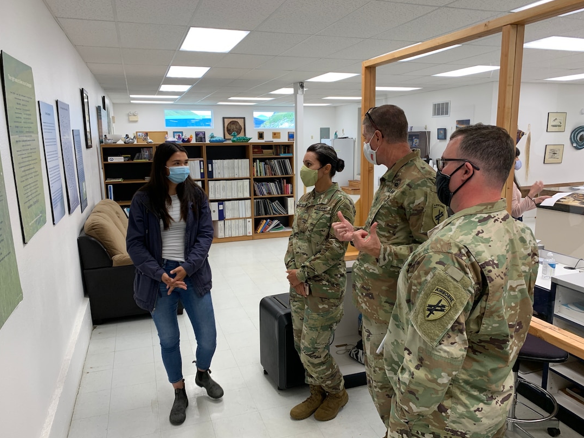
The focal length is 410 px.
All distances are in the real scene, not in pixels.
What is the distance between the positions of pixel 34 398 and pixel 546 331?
2347mm

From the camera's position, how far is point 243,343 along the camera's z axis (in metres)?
3.33

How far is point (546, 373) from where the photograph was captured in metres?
2.47

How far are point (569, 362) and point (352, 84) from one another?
6504 millimetres

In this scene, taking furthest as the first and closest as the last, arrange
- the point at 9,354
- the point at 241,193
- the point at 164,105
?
the point at 164,105 > the point at 241,193 > the point at 9,354

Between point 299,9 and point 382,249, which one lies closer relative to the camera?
point 382,249

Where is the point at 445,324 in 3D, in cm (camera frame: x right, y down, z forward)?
(40, 27, 105)

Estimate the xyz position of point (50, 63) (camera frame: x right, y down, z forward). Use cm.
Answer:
(-175, -113, 294)

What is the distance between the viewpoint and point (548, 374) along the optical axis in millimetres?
2451

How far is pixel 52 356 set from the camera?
7.18 ft

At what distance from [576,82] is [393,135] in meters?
0.87

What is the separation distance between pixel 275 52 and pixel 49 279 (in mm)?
3667

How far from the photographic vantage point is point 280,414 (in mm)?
2412

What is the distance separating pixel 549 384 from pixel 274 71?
537cm

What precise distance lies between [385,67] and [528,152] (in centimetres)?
151

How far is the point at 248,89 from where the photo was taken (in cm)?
850

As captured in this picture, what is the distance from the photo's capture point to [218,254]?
6.06 metres

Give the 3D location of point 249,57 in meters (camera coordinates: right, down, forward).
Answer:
(-0.54, -2.04, 5.11)

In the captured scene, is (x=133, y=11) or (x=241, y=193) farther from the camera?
(x=241, y=193)

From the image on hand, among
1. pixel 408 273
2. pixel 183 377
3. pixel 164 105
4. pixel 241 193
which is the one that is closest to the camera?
pixel 408 273

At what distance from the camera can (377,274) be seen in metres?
1.82

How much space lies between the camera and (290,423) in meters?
2.34

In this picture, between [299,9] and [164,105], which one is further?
[164,105]
